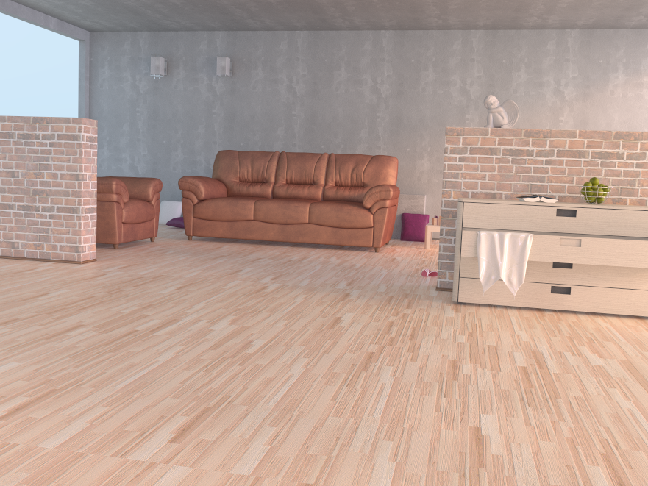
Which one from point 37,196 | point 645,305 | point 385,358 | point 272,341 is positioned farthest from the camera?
point 37,196

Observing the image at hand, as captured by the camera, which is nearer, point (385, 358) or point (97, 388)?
point (97, 388)

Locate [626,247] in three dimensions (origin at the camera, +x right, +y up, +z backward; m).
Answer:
(1.56, -0.02, -3.35)

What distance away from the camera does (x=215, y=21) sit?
7648 mm

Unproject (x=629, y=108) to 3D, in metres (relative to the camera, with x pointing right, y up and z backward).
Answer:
(3.42, 1.50, -7.24)

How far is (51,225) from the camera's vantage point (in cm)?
479

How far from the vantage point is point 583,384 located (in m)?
2.37

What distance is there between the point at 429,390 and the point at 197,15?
6290 millimetres

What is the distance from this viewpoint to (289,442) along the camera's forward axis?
5.76 feet

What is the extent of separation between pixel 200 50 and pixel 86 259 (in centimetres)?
426

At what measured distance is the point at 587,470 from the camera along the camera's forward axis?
165cm

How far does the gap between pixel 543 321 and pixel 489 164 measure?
114 cm

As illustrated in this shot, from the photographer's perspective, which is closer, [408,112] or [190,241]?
[190,241]

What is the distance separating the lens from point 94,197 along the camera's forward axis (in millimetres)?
4884

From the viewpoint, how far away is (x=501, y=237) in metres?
3.47

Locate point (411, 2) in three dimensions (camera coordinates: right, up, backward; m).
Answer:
(0.87, 2.40, -6.46)

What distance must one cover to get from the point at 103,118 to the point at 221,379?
7.15 m

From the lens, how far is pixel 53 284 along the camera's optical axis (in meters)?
3.93

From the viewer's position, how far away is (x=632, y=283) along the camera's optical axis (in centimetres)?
356

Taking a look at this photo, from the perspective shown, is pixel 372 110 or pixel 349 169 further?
pixel 372 110

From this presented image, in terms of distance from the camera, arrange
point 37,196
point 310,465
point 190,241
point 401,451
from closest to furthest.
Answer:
point 310,465 → point 401,451 → point 37,196 → point 190,241

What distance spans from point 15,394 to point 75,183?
9.69 feet

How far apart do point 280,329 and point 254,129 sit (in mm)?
5514
